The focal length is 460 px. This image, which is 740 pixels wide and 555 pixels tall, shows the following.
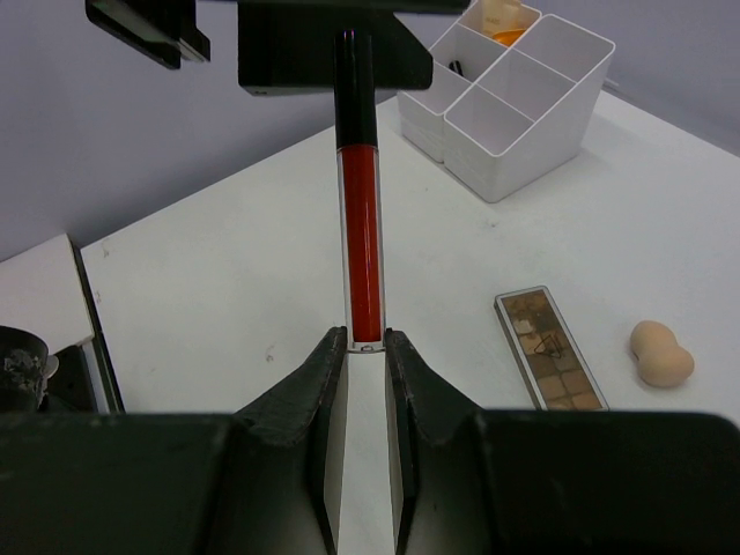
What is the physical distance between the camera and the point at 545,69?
474 mm

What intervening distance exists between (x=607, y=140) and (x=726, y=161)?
12.6 cm

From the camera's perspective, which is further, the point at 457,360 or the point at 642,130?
the point at 642,130

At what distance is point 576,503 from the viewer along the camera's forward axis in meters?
0.030

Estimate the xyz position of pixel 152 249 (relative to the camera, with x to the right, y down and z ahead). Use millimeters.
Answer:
(-258, -32, 547)

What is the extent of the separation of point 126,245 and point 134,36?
0.495 m

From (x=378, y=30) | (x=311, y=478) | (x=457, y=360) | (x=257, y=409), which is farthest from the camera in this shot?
(x=457, y=360)

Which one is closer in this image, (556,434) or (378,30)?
(556,434)

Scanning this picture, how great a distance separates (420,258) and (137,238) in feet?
1.153

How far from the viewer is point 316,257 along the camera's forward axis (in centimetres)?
50.4

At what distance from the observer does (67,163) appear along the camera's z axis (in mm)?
529

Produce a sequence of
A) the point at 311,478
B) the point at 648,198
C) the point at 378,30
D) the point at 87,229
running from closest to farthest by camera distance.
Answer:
the point at 311,478 < the point at 378,30 < the point at 648,198 < the point at 87,229

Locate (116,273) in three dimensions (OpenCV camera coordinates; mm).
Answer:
(-293, -3, 530)

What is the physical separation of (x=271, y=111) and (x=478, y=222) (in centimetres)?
32.8

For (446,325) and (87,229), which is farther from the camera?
(87,229)

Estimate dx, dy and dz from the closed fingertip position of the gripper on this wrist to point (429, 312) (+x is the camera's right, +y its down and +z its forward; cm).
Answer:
(6.1, 1.5, 29.3)

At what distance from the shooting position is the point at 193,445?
33 mm

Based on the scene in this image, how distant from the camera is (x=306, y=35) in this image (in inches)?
6.75

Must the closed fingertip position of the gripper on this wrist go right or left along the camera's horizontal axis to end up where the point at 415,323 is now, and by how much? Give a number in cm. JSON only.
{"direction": "right", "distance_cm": 4.8}

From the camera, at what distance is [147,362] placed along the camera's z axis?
45.0 cm

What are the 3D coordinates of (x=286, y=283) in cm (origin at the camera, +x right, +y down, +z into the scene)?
(-8.5, 0.9, 48.7)

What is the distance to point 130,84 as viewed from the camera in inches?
20.09

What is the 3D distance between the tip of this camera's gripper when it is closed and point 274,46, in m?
0.117

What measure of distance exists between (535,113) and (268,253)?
339 mm

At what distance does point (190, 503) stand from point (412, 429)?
4.2 centimetres

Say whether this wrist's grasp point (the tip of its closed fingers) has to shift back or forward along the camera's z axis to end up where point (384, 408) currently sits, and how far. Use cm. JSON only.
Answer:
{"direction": "forward", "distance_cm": 24.0}

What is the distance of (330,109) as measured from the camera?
671mm
